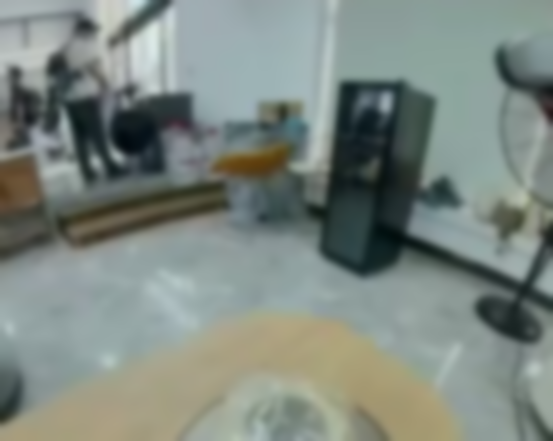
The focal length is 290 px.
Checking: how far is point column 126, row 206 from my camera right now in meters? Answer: 2.65 m
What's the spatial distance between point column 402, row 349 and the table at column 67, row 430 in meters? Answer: 1.26 m
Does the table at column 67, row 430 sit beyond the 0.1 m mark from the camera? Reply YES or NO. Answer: YES
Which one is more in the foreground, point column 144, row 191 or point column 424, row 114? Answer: point column 424, row 114
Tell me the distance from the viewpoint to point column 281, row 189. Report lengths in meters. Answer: 2.75 m
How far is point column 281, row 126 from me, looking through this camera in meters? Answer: 2.61 m
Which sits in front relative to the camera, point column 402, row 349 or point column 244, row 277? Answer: point column 402, row 349
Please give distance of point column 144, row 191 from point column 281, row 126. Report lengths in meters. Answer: 1.42 m
